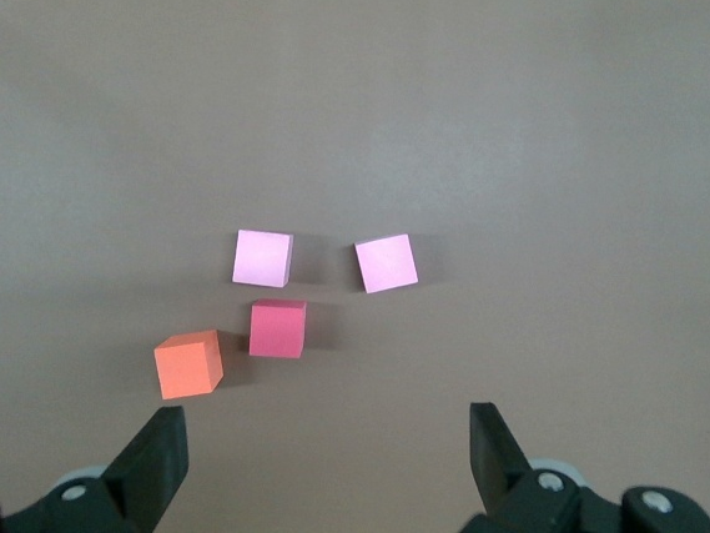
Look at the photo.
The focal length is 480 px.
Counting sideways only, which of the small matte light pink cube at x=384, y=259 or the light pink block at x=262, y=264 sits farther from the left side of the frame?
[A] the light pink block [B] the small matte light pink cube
[B]

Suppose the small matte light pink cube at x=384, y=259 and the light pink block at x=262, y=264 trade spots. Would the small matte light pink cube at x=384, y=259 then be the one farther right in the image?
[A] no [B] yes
[A]

